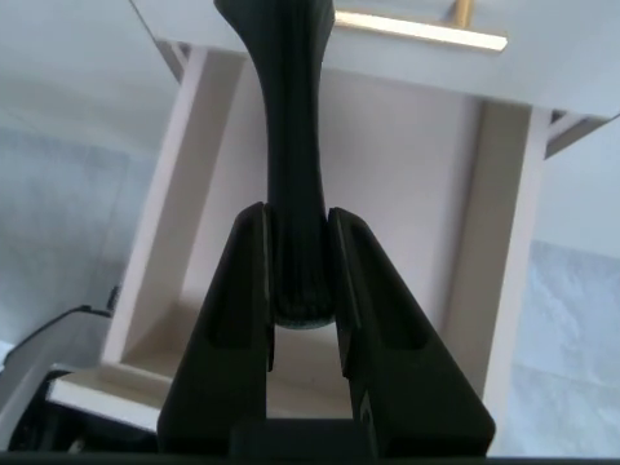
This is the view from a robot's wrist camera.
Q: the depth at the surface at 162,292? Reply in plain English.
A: The surface at 162,292 lies at roughly 45.0 centimetres from the camera.
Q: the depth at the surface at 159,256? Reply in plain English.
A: The surface at 159,256 lies at roughly 42.4 centimetres from the camera.
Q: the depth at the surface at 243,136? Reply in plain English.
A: The surface at 243,136 lies at roughly 52.9 centimetres from the camera.
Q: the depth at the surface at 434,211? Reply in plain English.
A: The surface at 434,211 lies at roughly 54.9 centimetres from the camera.
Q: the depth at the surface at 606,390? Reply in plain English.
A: The surface at 606,390 lies at roughly 88.3 centimetres from the camera.
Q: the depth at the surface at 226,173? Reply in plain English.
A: The surface at 226,173 lies at roughly 53.0 centimetres from the camera.
